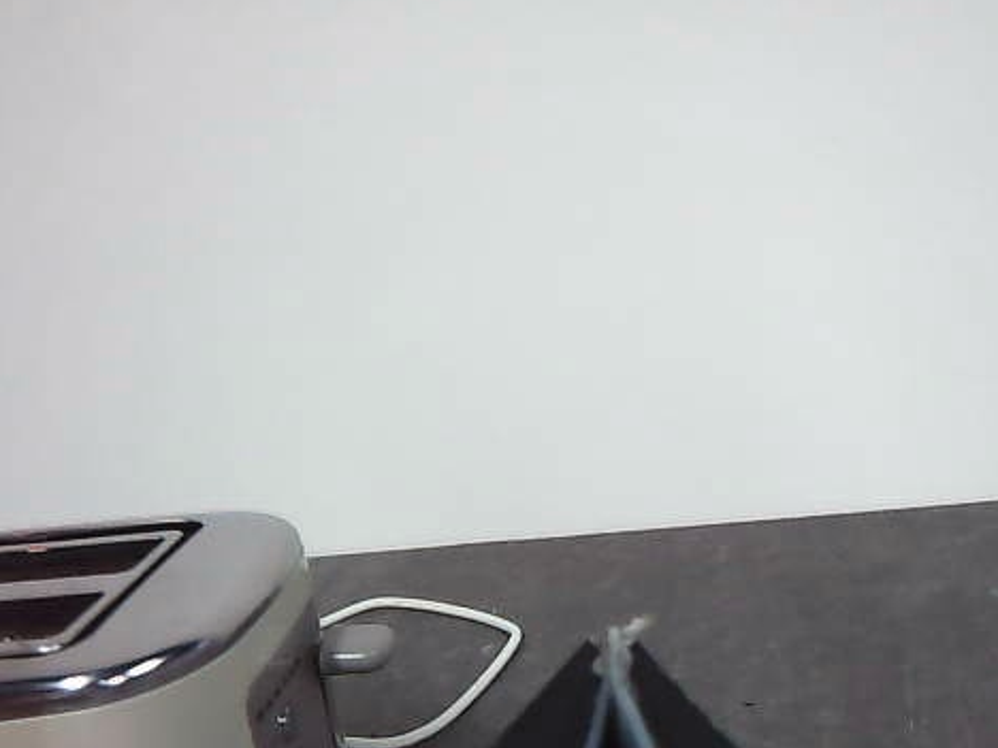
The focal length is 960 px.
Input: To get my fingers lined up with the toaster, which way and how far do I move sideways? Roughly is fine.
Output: Left 16 centimeters
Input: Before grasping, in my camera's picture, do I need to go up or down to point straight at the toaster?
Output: Down
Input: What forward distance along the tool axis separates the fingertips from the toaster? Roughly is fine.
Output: 15 centimeters
